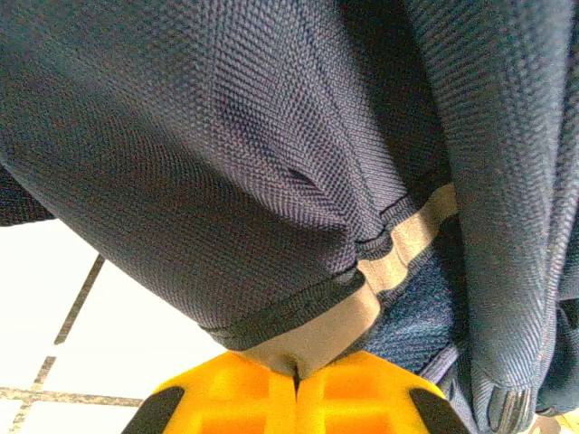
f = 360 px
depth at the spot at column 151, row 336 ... 15.2 centimeters.
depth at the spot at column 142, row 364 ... 14.9 centimeters.
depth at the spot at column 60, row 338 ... 12.5 centimeters.
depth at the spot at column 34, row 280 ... 11.8 centimeters.
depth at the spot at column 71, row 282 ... 12.7 centimeters.
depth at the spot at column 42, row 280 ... 12.0 centimeters.
